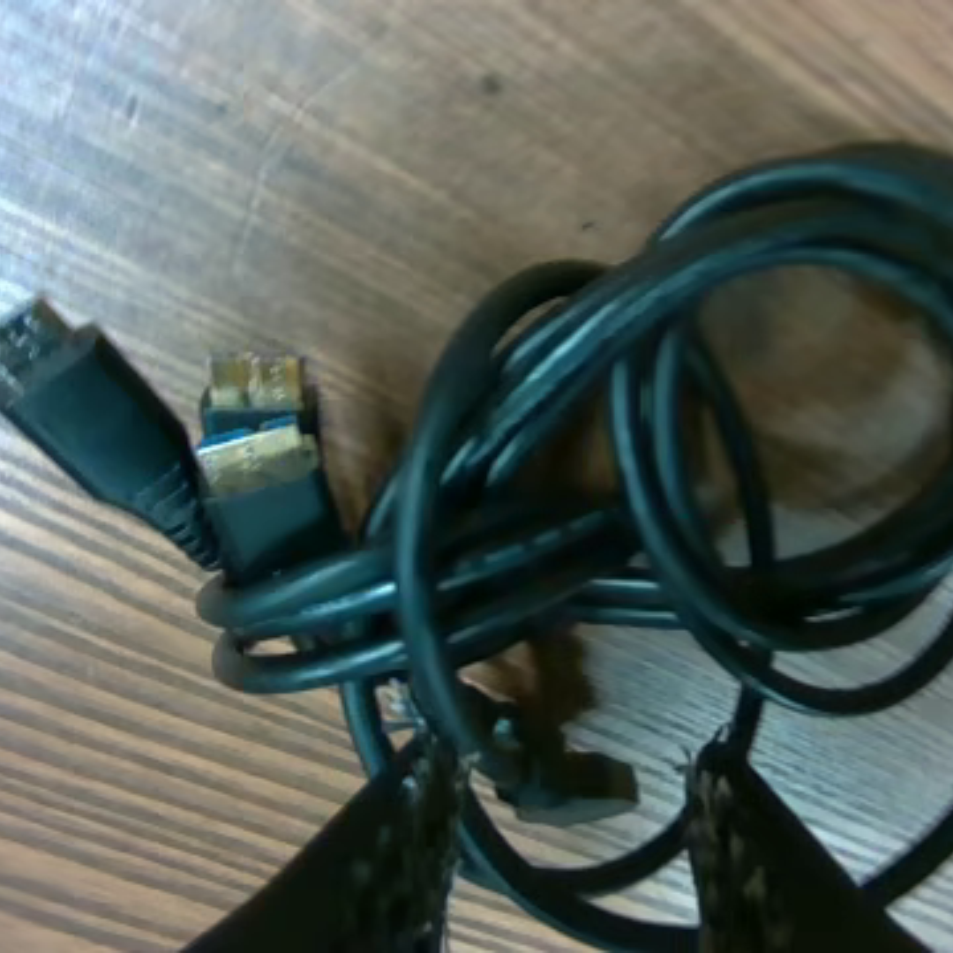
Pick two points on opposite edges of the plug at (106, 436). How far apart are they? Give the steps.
Physical size ≈ 1.5 cm
Opposite edges: (70, 473), (152, 391)
Apparent size = √((152 - 70)² + (473 - 391)²) = 116 px
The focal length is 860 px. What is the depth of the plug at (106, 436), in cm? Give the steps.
Depth = focal length × physical size / apparent size = 860 × 1.5 / 116 = 11.1 cm
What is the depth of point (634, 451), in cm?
13.4
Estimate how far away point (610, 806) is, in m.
0.162
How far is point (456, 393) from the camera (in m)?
0.115
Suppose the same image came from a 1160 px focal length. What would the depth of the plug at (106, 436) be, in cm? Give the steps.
Depth = focal length × physical size / apparent size = 1160 × 1.5 / 116 = 15.0 cm
